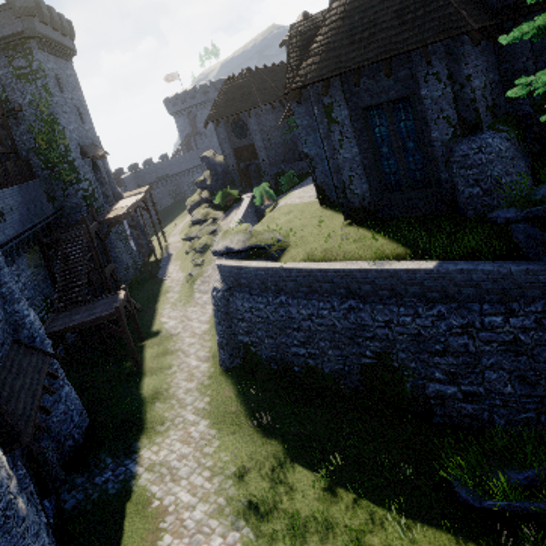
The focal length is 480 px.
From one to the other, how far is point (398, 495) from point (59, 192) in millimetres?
30423

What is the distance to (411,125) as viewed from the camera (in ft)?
56.8

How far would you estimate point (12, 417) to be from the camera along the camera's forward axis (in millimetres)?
12995

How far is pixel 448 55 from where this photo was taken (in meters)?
15.4

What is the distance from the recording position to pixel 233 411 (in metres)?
18.7

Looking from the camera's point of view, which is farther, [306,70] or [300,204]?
[300,204]

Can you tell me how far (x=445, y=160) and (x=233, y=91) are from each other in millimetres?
28486

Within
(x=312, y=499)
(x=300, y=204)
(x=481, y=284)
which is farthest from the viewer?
(x=300, y=204)

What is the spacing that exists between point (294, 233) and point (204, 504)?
34.1 ft

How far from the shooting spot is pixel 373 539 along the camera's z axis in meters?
13.0

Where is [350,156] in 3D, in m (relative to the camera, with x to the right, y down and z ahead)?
(3.01, -4.71, 18.89)

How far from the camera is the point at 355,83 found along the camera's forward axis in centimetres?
1688

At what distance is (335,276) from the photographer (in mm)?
16283

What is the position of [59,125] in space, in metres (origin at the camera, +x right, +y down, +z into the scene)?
(-15.80, -10.92, 32.95)

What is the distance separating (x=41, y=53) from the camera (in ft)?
106

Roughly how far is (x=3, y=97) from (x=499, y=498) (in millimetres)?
35835

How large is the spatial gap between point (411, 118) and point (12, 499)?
641 inches

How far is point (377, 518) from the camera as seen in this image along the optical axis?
13546 millimetres

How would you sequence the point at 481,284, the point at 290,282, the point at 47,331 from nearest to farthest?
the point at 481,284 → the point at 290,282 → the point at 47,331

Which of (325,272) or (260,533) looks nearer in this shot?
(260,533)

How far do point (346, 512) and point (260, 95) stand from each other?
32.7 m

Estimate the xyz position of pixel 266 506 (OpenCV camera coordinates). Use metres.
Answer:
(-0.30, 6.26, 14.74)

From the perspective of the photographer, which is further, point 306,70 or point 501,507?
point 306,70
